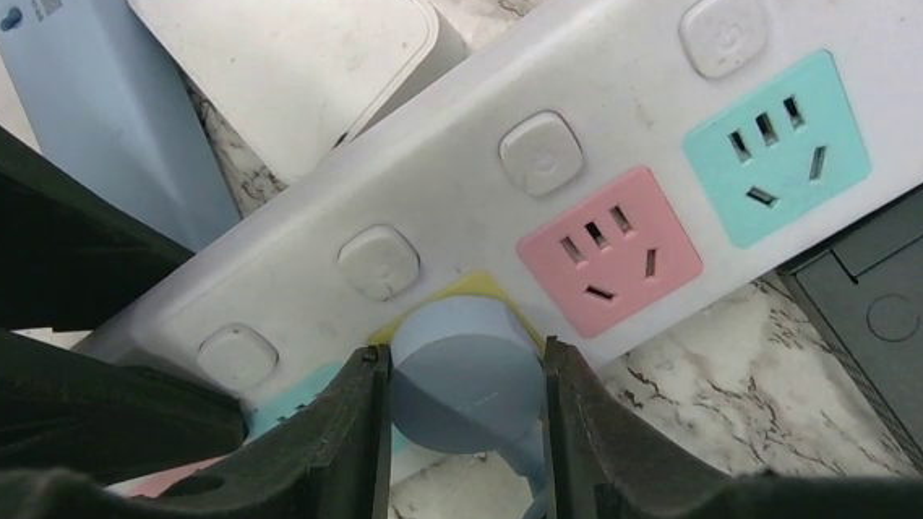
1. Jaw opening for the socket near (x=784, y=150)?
3.4 centimeters
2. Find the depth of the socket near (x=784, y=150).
13.5 centimeters
